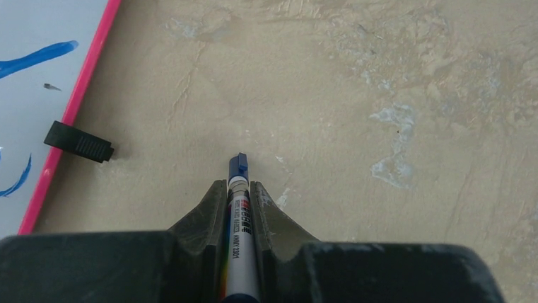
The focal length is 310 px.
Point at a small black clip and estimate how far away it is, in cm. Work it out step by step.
Location: (66, 138)
Endpoints: (75, 154), (84, 131)
Span in pixels = √((84 - 75)² + (154 - 131)²) = 25 px
Physical span ≈ 1.3 cm
Depth = focal length · physical span / span in pixels = 310 · 1.3 / 25 = 16.1 cm
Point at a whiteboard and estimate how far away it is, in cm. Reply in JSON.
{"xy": [25, 13], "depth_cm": 14.9}
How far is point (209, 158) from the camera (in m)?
0.201
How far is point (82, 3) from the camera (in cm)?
16.3
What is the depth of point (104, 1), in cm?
16.9
